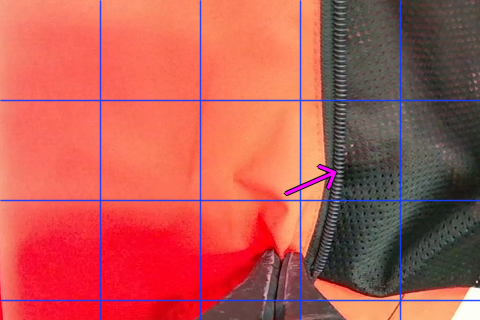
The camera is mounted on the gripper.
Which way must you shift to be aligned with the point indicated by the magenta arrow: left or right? Right.
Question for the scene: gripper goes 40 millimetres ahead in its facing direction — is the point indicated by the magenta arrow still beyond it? No.
